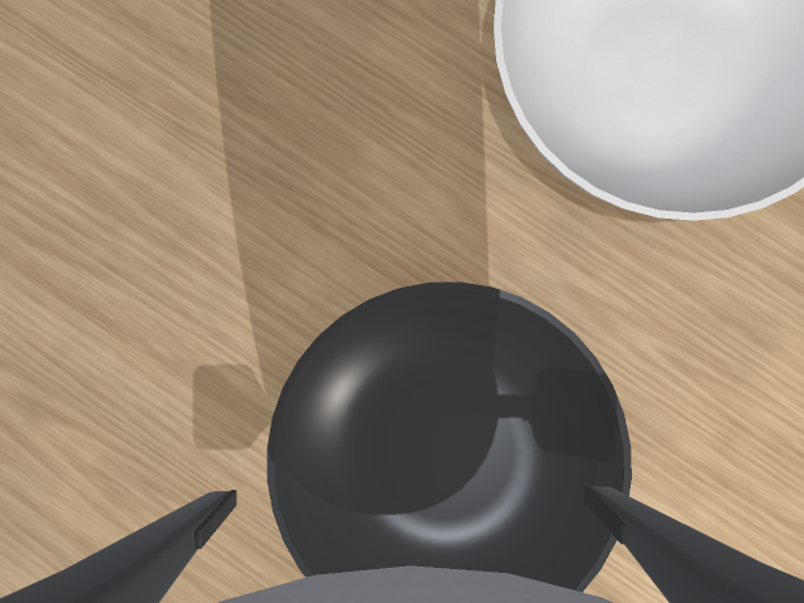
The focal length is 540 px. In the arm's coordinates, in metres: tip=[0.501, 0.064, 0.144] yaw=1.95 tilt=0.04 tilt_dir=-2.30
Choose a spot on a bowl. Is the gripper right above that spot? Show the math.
Bowl: pixel (447, 440)
Spot straight below the gripper: (412, 429)
Offset right in the picture ≈ 0.016 m
Offset up in the picture ≈ -0.005 m
Picture right, in the arm's axes = (cos(yaw), sin(yaw)) = (cos(1.95), sin(1.95)) = (-0.370, 0.929)
Picture up, in the arm's axes = (-sin(yaw), cos(yaw)) = (-0.929, -0.370)
Move = offset right · picture right + offset up · picture up = 0.016 · (-0.370, 0.929) + (-0.005) · (-0.929, -0.370) = (-0.001, 0.017) m
Target = tip + move = (0.501, 0.064) + (-0.001, 0.017) = (0.500, 0.081) m
Length of the move = √((-0.001)² + 0.017²) = 0.017 m
Lined up (within 0.02 m)? 0.017 < 0.02, so yes
